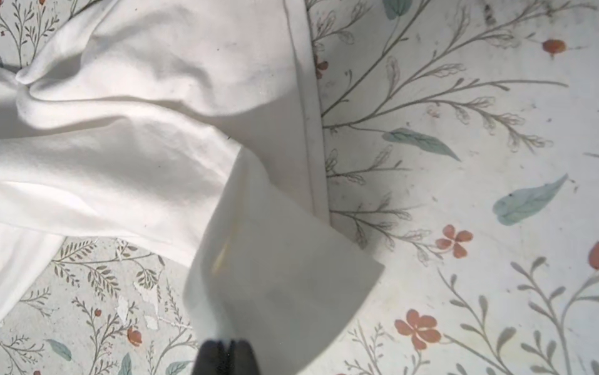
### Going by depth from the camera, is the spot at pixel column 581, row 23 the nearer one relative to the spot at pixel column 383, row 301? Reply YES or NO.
YES

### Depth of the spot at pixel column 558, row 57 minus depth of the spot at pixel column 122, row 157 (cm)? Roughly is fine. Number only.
-5

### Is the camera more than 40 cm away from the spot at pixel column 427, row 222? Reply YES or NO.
NO

